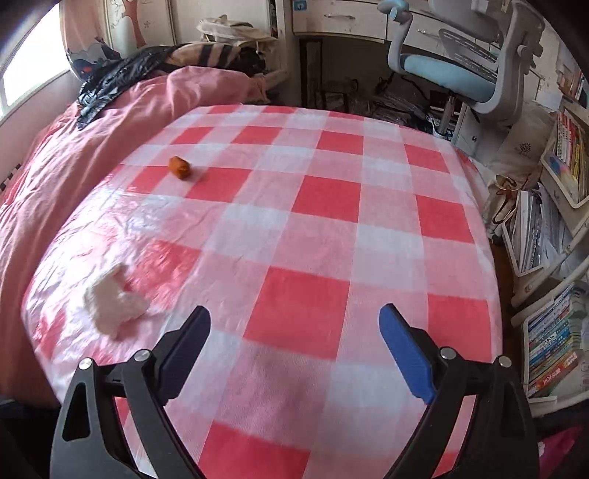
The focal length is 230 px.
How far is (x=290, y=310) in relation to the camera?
135 millimetres

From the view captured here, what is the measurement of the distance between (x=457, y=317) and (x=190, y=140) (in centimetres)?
37.7

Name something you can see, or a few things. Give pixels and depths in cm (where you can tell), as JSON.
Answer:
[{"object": "blue office chair", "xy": [460, 73]}, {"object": "cloth", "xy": [312, 294], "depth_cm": 14.1}, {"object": "tissue", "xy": [114, 298], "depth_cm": 12.2}]

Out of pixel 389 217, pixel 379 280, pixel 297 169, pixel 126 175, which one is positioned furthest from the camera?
pixel 126 175

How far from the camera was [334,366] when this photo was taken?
113 mm

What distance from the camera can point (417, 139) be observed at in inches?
10.49

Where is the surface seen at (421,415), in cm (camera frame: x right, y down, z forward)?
(7.2, 9.4, 8.6)

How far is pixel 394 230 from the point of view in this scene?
0.171 m

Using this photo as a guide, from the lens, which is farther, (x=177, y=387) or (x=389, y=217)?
(x=389, y=217)

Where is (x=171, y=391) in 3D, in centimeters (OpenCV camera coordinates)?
(-4.5, 5.2, 6.1)

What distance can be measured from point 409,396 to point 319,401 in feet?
0.170

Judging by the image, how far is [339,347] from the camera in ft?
0.391

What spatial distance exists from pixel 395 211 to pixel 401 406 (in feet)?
0.501

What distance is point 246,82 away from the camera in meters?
0.490

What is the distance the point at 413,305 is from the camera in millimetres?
131

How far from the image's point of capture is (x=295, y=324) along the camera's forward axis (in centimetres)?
13.0

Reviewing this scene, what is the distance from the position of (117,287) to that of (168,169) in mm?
174

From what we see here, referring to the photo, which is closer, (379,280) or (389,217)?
(379,280)
